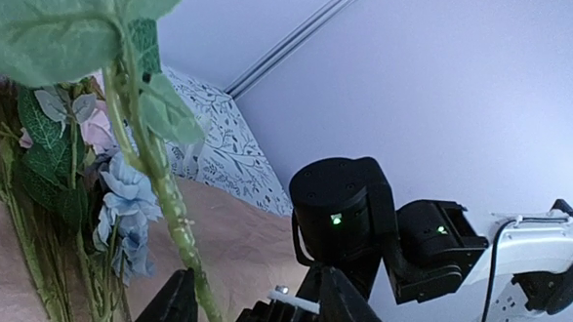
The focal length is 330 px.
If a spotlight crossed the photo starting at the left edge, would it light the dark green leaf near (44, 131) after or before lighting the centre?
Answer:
before
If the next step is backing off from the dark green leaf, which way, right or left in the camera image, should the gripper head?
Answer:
right
